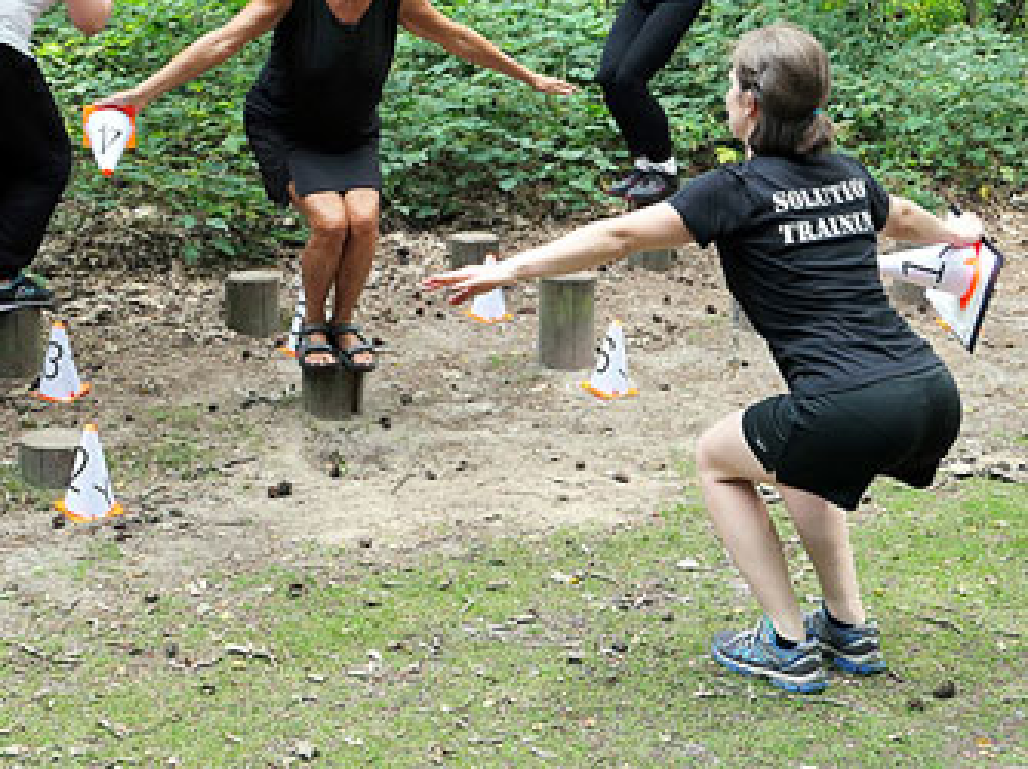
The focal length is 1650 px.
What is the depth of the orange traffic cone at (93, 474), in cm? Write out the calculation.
Edge pixels: (84, 426), (110, 518)
True size ≈ 28.9 cm
Size in pixels = √((110 − 84)² + (518 − 426)²) = 96 px
Depth = focal length × true size / size in pixels = 1650 × 28.9 / 96 = 496.7 cm
